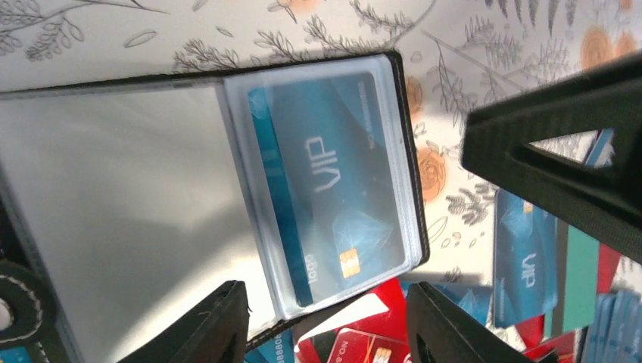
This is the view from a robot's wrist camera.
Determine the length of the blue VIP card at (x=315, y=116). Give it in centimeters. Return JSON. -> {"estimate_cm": 8.5}
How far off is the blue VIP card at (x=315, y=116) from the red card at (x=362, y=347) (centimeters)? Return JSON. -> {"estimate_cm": 10.3}
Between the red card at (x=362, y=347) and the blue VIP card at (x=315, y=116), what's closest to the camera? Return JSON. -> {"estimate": "blue VIP card"}
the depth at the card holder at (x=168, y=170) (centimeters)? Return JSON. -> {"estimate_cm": 10.9}
